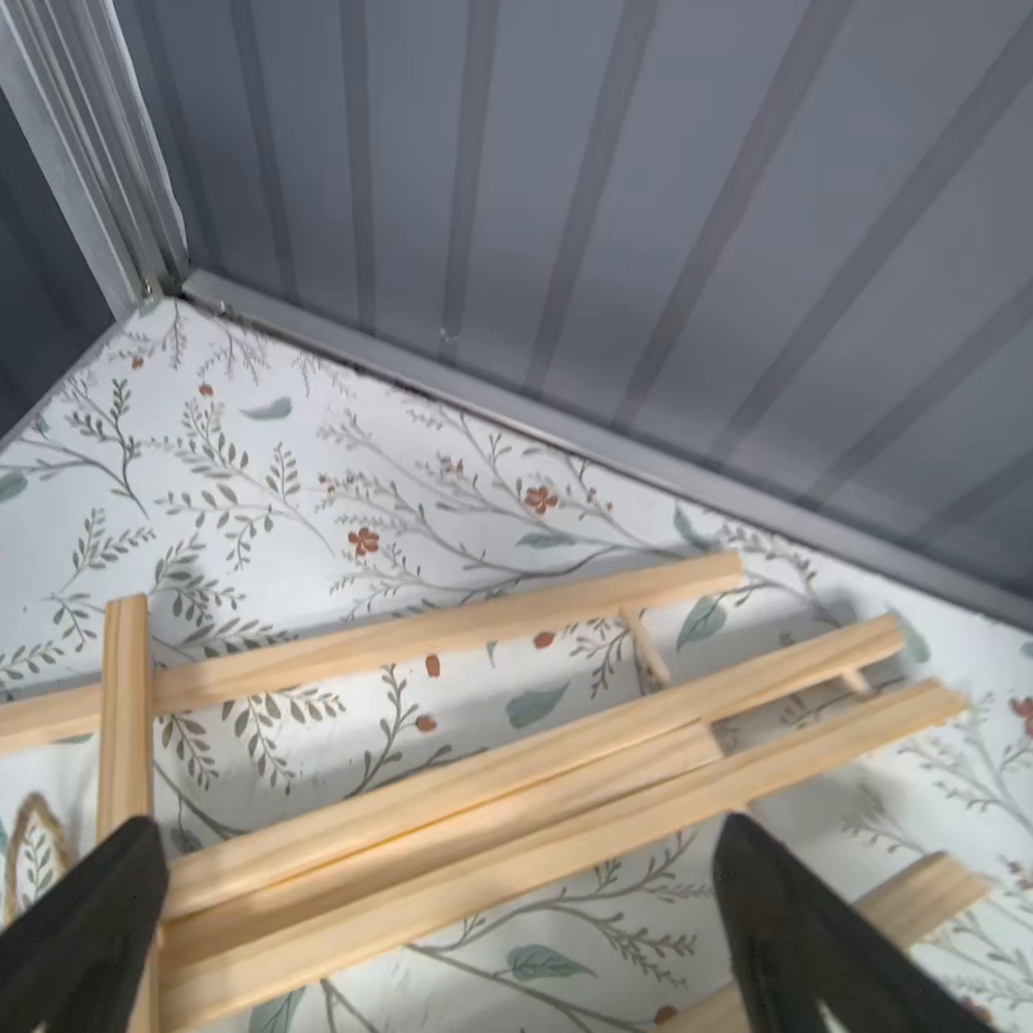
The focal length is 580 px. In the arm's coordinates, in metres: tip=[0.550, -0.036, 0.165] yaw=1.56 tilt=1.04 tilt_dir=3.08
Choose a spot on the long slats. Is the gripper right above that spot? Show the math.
Long slats: pixel (438, 805)
Where the gripper would land: (409, 877)
Error right in the image: about 0.010 m
Error up in the image: about 0.021 m
Image right, in the arm's axes = (cos(yaw), sin(yaw)) = (cos(1.56), sin(1.56)) = (0.011, 1.000)
Image up, in the arm's axes = (-sin(yaw), cos(yaw)) = (-1.000, 0.011)
Move = error right * image right + error up * image up = 0.010 * (0.011, 1.000) + 0.021 * (-1.000, 0.011) = (-0.021, 0.010) m
Target = tip + move = (0.550, -0.036) + (-0.021, 0.010) = (0.529, -0.026) m
Distance to move = sqrt((-0.021)^2 + 0.010^2) = 0.023 m
Lined up (within 0.02 m)? 0.023 >= 0.02, so no
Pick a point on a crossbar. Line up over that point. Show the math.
Crossbar: pixel (125, 717)
Where the gripper would land: (409, 877)
Error right in the image: about -0.099 m
Error up in the image: about 0.045 m
Image right, in the arm's axes = (cos(yaw), sin(yaw)) = (cos(1.56), sin(1.56)) = (0.011, 1.000)
Image up, in the arm's axes = (-sin(yaw), cos(yaw)) = (-1.000, 0.011)
Move = error right * image right + error up * image up = -0.099 * (0.011, 1.000) + 0.045 * (-1.000, 0.011) = (-0.046, -0.099) m
Target = tip + move = (0.550, -0.036) + (-0.046, -0.099) = (0.504, -0.135) m
Distance to move = sqrt((-0.046)^2 + (-0.099)^2) = 0.109 m
Lined up before the move (within 0.02 m)? 0.109 >= 0.02, so no
